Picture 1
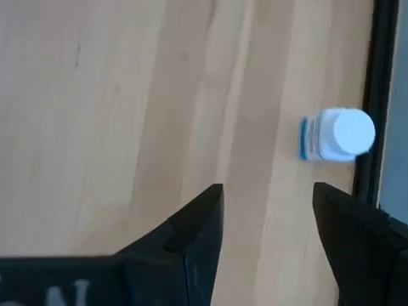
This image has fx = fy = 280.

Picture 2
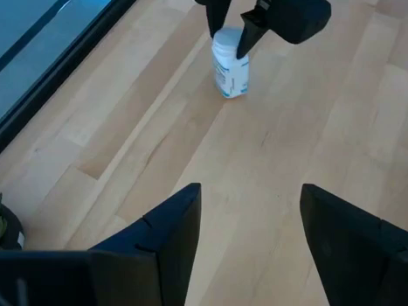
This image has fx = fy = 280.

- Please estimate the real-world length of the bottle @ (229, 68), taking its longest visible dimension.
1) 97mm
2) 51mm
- 1) 97mm
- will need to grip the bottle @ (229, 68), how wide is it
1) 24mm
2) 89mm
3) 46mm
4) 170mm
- 3) 46mm
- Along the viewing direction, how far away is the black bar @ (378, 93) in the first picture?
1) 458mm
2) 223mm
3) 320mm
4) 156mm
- 3) 320mm
